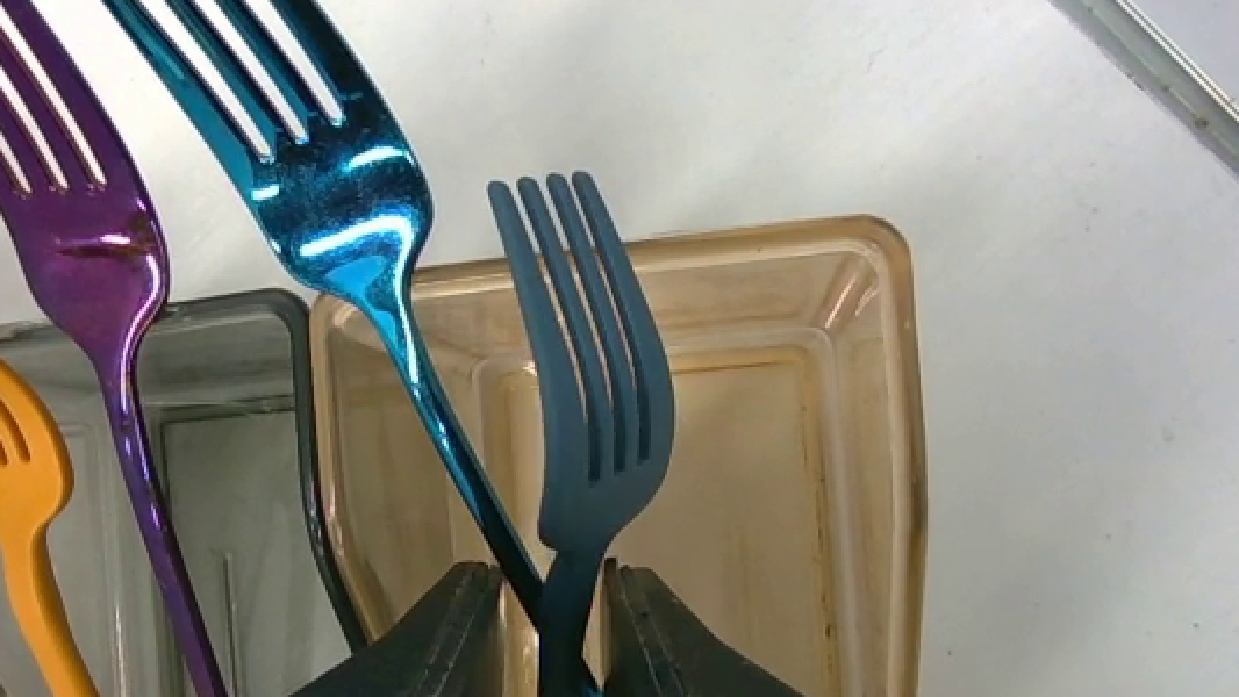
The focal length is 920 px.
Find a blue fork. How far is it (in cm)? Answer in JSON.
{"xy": [338, 198], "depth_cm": 11.6}
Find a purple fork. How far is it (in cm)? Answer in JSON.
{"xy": [84, 228], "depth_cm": 13.0}
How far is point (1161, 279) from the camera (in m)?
0.17
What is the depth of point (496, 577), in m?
0.13
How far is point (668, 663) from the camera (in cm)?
9.7
